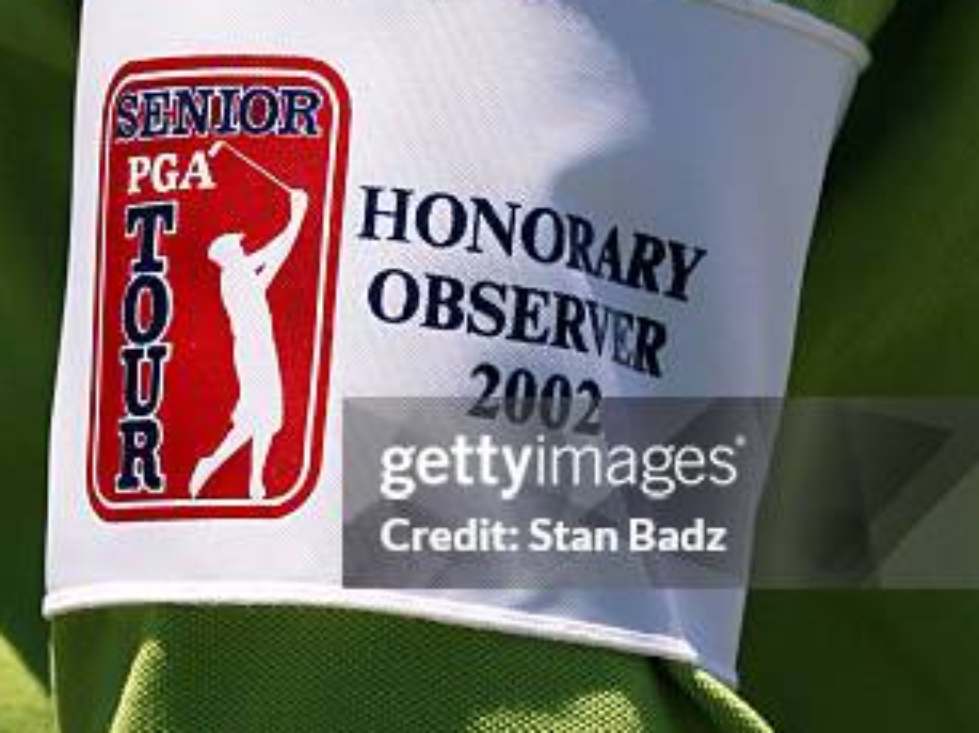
(1) Find the true width of the red outlined emblem at [215, 286]. Answer in cm. Leave out the unit.
Solution: 3.6
(2) Work out how long the red outlined emblem at [215, 286] is. Answer in cm. Leave out the unit.
Solution: 6.9
(3) What is the depth value of the red outlined emblem at [215, 286], in cm? Leave out the unit.
Solution: 70.3
